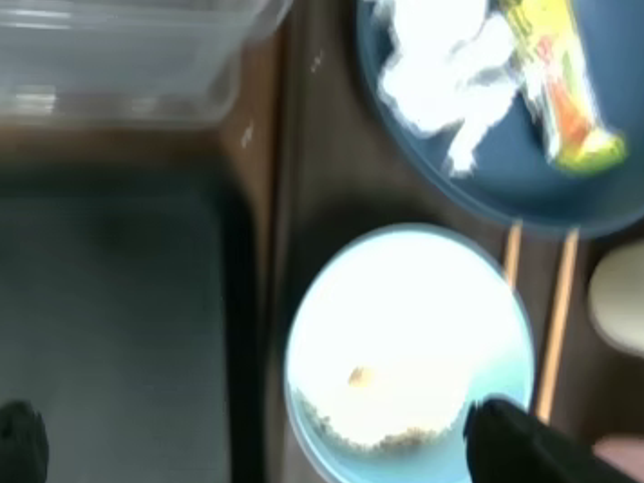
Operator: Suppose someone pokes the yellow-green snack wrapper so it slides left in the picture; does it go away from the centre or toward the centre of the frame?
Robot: toward the centre
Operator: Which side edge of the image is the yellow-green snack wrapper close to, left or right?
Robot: right
